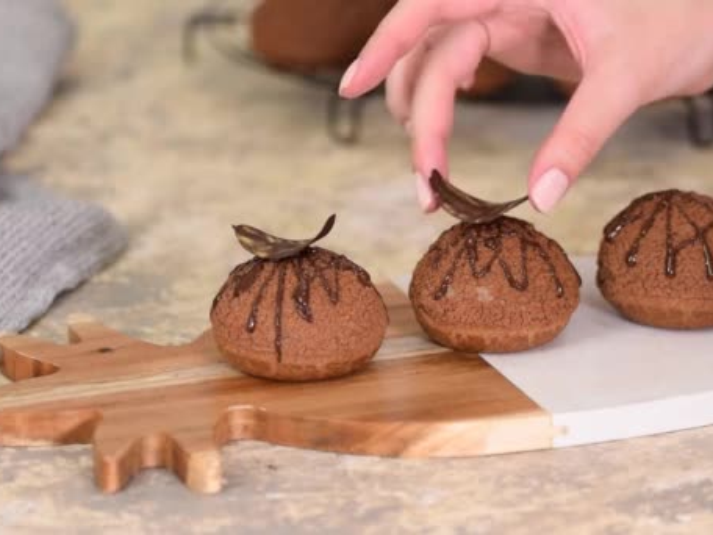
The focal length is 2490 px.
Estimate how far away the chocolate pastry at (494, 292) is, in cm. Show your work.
Opposite edges: (409, 283), (581, 283)
Real size ≈ 6.6 cm
Size in pixels = 581 - 409 = 172 px
Distance = focal length × real size / size in pixels = 2490 × 6.6 / 172 = 95.5 cm
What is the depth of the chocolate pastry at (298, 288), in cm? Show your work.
Opposite edges: (209, 312), (387, 312)
Real size ≈ 6.7 cm
Size in pixels = 387 - 209 = 178 px
Distance = focal length × real size / size in pixels = 2490 × 6.7 / 178 = 93.7 cm
